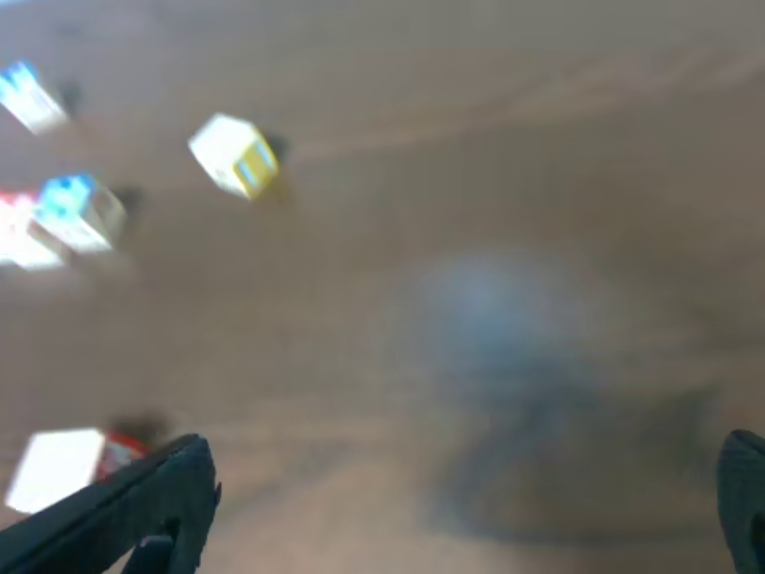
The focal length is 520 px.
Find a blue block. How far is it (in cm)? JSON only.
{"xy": [77, 208], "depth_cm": 29.1}
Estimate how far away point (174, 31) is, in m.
0.44
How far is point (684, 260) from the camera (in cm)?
24.8
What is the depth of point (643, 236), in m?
0.26
